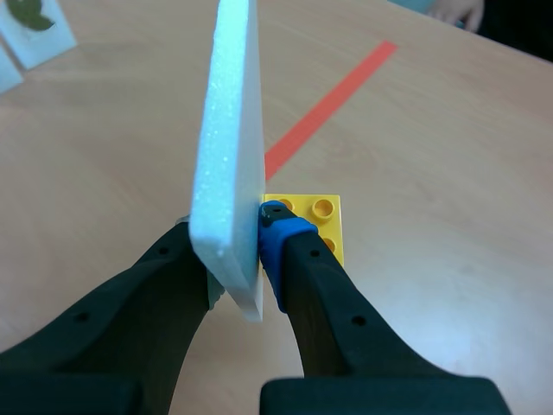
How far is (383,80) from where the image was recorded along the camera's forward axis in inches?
14.67

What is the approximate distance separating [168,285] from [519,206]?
1.027 feet

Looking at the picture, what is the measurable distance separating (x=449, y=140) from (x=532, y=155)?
82 mm

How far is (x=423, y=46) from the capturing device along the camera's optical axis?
1.371ft

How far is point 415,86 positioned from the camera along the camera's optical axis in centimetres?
37.2

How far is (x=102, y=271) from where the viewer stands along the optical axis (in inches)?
9.15

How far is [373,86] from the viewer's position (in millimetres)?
366

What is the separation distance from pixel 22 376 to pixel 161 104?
0.32 metres

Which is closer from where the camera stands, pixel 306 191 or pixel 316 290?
pixel 316 290

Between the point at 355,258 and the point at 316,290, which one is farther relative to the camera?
the point at 355,258

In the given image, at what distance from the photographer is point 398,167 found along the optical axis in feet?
1.00

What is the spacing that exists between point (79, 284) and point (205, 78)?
0.23 metres

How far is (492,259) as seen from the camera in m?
0.26

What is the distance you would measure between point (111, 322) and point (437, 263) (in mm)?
246

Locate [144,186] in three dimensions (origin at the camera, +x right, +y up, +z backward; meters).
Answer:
(-0.111, 0.016, -0.274)

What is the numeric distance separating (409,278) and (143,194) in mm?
215

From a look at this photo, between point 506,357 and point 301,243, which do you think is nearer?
point 301,243

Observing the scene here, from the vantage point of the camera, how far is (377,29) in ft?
1.42

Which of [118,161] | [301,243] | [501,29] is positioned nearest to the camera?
[301,243]

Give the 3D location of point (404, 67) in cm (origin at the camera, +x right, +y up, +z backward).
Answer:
(14.3, 16.2, -39.0)

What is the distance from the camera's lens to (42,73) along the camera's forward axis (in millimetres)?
343

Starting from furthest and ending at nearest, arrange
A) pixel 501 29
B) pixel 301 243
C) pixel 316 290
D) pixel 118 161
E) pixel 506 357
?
pixel 501 29 → pixel 118 161 → pixel 506 357 → pixel 301 243 → pixel 316 290

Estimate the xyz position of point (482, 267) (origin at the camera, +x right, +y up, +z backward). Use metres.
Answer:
(0.153, -0.047, -0.255)
